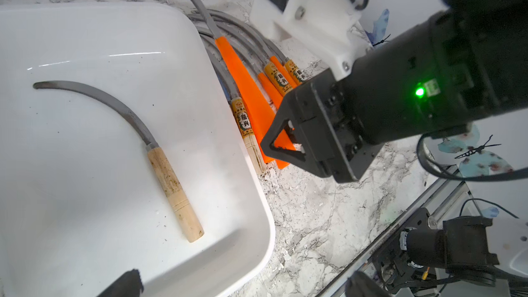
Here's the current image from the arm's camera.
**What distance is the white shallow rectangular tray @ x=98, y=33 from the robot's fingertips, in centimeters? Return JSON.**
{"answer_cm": 33.8}

